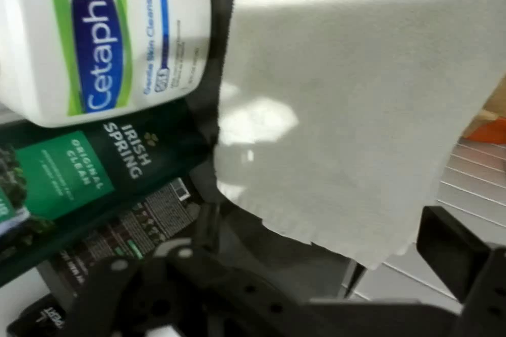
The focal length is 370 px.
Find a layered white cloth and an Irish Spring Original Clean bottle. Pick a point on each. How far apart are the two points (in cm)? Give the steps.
Layered white cloth: pixel (357, 124), depth: about 23.3 cm
Irish Spring Original Clean bottle: pixel (93, 165), depth: about 24.2 cm
Difference across the image: about 17.0 cm
Depth difference = 24.2 - 23.3 = 0.9 cm
Total distance = sqrt(difference across the image^2 + depth difference^2) = sqrt(17.0^2 + 0.9^2) = 17.0 cm
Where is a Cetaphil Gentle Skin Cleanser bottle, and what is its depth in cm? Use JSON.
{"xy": [98, 53], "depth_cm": 21.1}
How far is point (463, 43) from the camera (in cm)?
18.8
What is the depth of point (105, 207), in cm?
24.4
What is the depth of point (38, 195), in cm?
21.3
